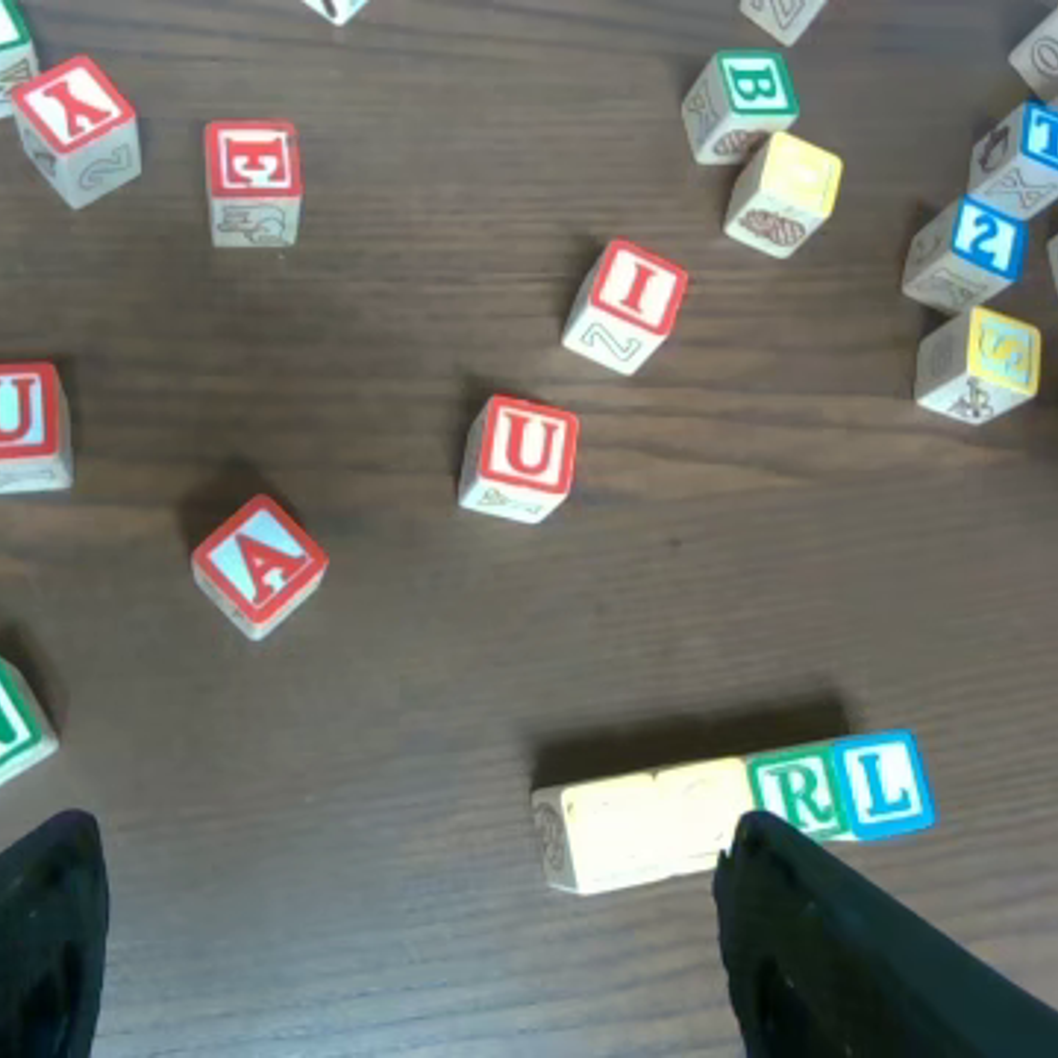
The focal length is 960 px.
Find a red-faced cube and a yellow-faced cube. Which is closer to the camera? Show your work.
Red-faced cube: at (10, 427), depth: about 27.8 cm
Yellow-faced cube: at (789, 186), depth: about 35.7 cm
Compare the depths: 27.8 < 35.7
Closer to the camera: red-faced cube
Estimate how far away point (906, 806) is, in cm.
29.7
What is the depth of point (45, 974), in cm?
8.4
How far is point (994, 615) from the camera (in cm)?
35.7
